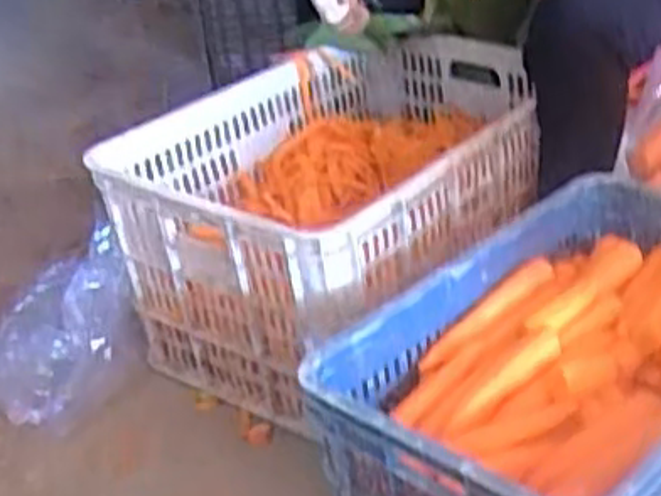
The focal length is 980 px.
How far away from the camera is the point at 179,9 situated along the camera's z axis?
281.5 centimetres

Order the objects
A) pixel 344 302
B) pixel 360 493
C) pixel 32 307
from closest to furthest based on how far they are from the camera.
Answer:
1. pixel 360 493
2. pixel 344 302
3. pixel 32 307

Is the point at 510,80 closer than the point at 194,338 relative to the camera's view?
No

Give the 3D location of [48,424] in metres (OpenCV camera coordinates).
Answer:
(-0.362, 0.235, 1.390)

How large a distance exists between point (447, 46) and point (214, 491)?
80.1cm

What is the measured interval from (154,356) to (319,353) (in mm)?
526

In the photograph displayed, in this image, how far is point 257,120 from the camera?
5.176 feet

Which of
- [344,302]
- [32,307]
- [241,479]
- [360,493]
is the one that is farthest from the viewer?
[32,307]

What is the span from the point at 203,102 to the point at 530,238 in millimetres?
535

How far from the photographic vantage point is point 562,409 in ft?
3.221

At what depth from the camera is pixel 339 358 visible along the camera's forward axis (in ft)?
3.278

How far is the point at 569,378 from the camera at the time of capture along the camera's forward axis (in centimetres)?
100.3

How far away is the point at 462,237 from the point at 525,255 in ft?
0.546

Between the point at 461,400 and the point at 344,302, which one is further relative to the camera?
the point at 344,302

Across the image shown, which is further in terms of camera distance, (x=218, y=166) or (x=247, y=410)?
(x=218, y=166)

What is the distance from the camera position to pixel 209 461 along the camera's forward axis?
4.402 ft

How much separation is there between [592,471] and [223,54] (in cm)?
151.0

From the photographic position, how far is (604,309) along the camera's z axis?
1105mm

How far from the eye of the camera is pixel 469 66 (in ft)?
5.296

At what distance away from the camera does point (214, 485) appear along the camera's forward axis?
1330 mm

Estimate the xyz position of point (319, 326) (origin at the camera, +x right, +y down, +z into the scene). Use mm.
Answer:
(-10, 94, 1185)

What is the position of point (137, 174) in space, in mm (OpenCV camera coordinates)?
(-248, -96, 1399)

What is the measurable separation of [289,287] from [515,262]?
0.271m
